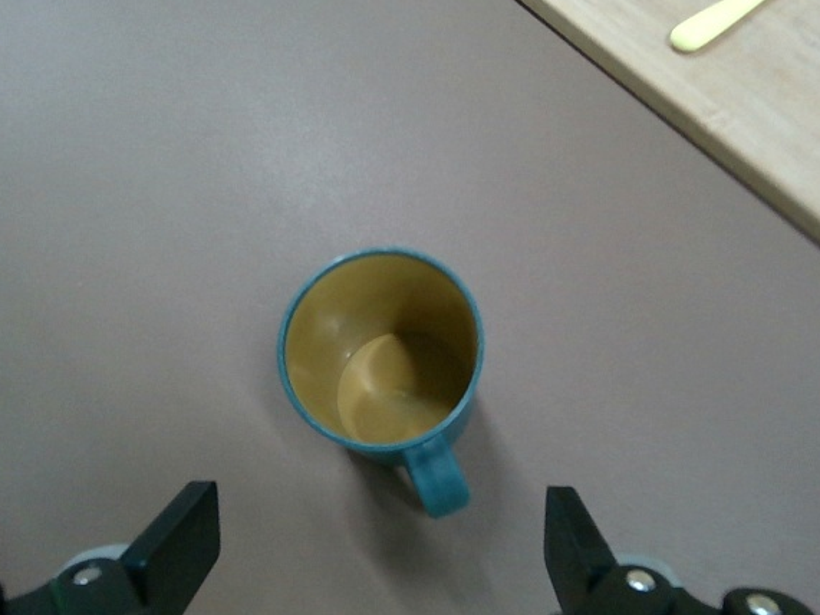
nearest to tool tip (the cup seen at (x=379, y=348) vs the wooden cutting board seen at (x=773, y=98))	The cup
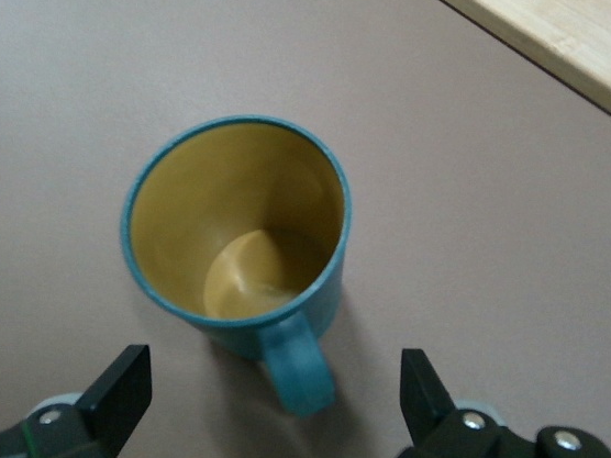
nearest to tool tip (the wooden cutting board seen at (x=584, y=29) vs the cup seen at (x=237, y=213))	The cup
